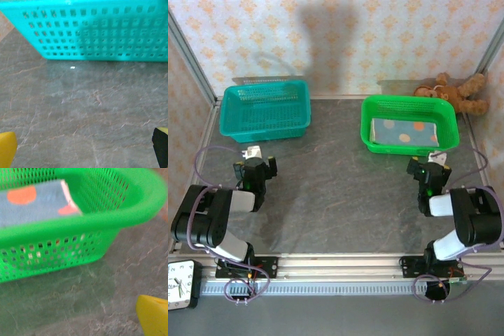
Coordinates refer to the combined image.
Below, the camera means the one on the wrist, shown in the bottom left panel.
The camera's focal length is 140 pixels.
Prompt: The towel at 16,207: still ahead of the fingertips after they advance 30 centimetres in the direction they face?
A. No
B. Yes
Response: A.

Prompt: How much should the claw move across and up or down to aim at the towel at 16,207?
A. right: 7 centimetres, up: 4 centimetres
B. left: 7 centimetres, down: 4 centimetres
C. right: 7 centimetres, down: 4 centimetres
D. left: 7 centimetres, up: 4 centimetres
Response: D.

